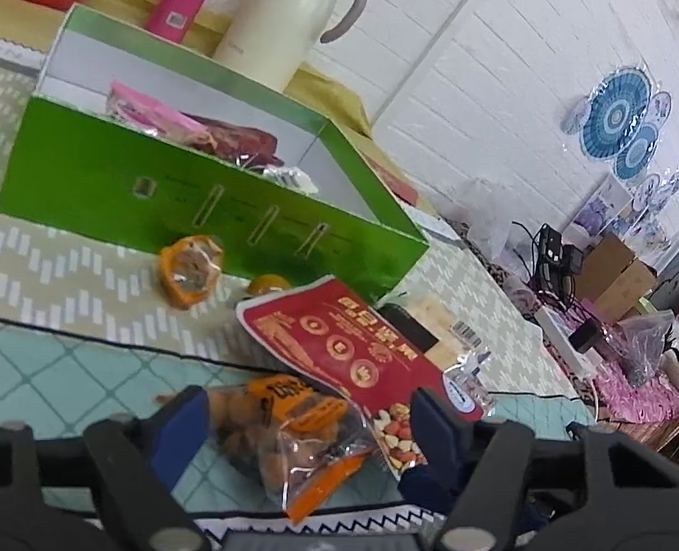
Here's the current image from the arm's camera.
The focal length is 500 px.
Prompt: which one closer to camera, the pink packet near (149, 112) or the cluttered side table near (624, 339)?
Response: The pink packet.

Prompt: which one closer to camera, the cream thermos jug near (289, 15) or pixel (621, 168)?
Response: The cream thermos jug near (289, 15).

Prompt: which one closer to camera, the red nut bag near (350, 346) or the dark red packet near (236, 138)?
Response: The red nut bag.

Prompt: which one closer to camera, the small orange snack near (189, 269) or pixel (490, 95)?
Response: The small orange snack near (189, 269).

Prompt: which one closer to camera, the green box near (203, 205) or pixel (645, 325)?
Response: The green box near (203, 205).

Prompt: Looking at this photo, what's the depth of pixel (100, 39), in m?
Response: 0.346 metres.

